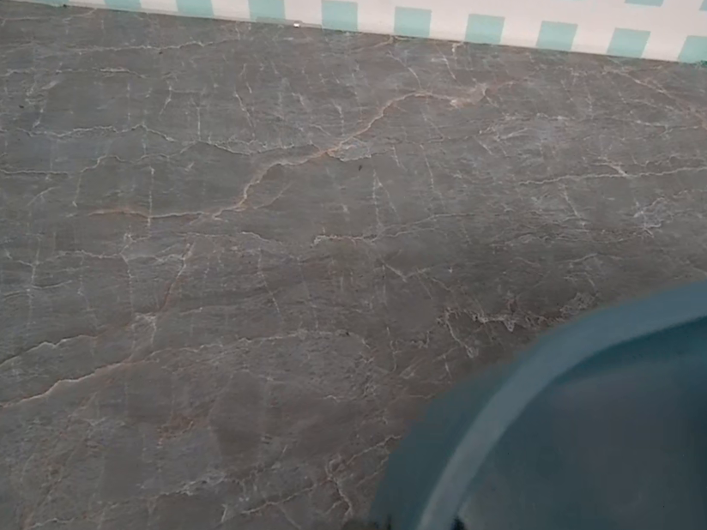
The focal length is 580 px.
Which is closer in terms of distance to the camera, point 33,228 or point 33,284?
point 33,284

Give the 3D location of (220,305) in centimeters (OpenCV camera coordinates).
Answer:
(-6.4, 1.8, 28.7)

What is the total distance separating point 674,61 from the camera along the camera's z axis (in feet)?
1.360

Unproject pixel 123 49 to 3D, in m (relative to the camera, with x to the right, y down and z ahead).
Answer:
(-0.160, -0.143, 0.411)

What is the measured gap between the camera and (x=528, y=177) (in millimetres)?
341

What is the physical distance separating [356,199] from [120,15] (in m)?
0.250

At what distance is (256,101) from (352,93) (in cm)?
6.3

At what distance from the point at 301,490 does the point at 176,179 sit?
183mm

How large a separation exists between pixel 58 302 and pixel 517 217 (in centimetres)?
24.1

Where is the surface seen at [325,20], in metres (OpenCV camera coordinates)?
(-0.021, -0.187, 0.460)

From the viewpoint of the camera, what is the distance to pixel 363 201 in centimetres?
32.7

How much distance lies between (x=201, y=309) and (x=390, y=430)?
0.107 metres

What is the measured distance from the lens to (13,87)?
382 mm

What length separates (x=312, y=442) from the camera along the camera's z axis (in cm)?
24.9

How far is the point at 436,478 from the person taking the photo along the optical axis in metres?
0.077

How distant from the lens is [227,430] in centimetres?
25.1

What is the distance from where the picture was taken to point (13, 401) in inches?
10.18

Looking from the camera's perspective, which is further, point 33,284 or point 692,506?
point 33,284

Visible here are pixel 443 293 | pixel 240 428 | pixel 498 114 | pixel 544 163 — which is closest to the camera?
pixel 240 428

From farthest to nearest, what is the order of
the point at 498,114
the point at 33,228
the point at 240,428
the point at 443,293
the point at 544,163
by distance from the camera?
the point at 498,114, the point at 544,163, the point at 33,228, the point at 443,293, the point at 240,428

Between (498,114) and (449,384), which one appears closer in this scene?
(449,384)

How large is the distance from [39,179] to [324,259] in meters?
0.170

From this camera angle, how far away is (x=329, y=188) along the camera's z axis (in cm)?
33.4
